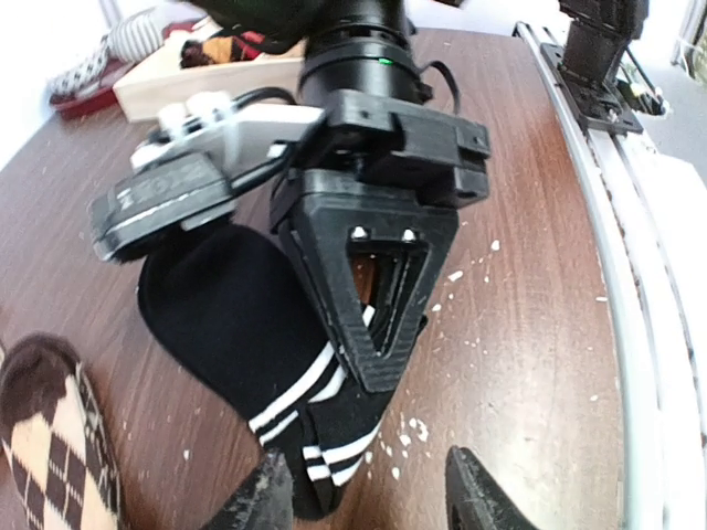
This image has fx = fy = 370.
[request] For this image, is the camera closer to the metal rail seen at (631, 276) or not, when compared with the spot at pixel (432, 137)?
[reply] No.
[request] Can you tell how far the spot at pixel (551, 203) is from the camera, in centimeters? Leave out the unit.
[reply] 21.9
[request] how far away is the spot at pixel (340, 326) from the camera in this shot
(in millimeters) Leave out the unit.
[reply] 136
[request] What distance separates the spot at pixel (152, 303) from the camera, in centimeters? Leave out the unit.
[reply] 18.3
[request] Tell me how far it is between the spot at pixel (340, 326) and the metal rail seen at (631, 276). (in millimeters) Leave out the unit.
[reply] 175
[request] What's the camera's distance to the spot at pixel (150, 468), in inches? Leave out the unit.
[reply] 5.5
